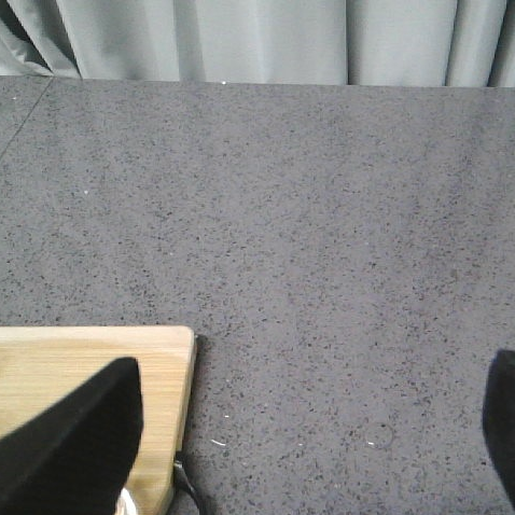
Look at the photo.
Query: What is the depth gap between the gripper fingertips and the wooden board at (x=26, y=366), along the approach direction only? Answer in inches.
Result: 7.1in
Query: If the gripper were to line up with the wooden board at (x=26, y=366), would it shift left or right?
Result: left
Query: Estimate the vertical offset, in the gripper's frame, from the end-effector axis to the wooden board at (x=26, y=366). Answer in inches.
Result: down by 4.3in
